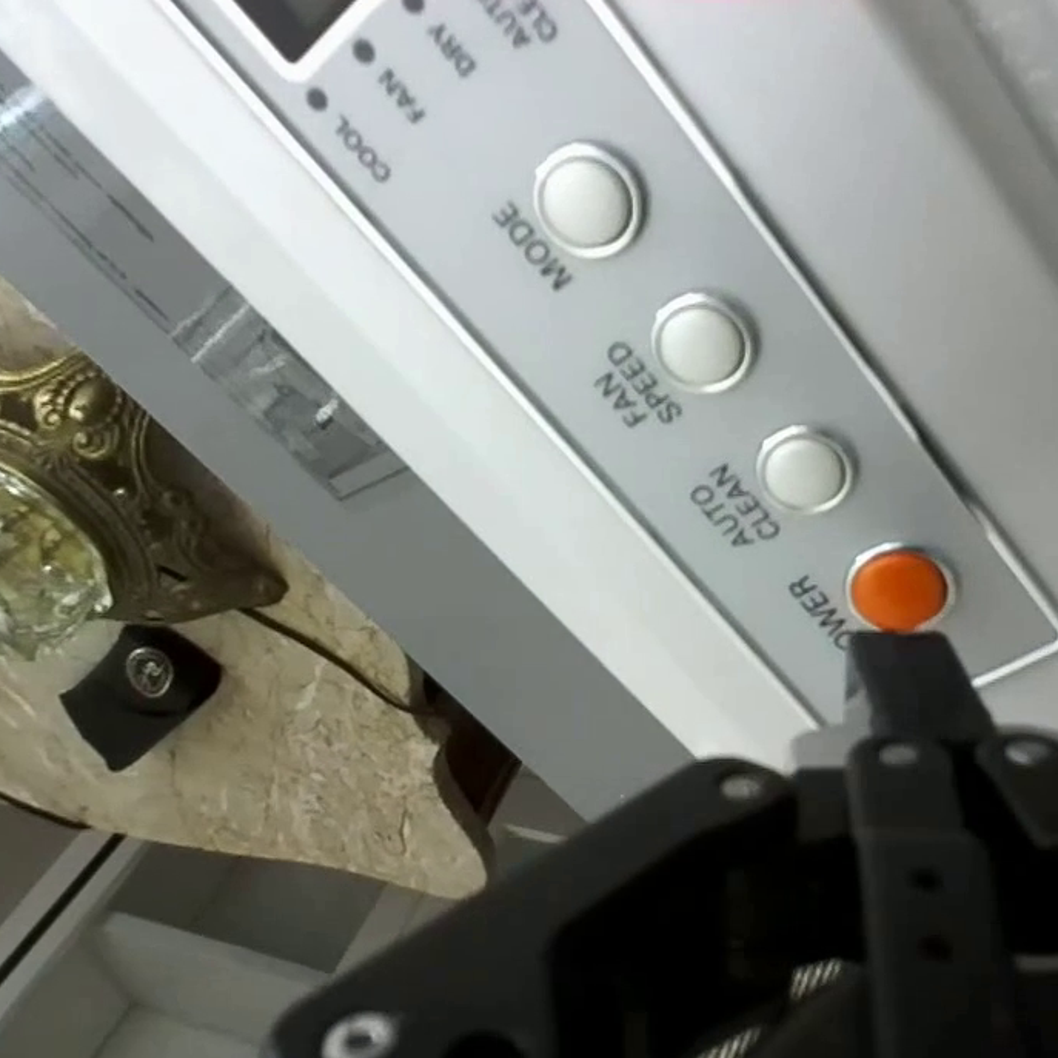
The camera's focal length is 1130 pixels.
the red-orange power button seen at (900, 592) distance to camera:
7.1 inches
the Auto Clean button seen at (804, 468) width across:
0.6 inches
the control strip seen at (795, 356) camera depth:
6.4 inches
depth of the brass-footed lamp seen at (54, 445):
22.3 inches
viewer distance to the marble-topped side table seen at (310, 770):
31.4 inches
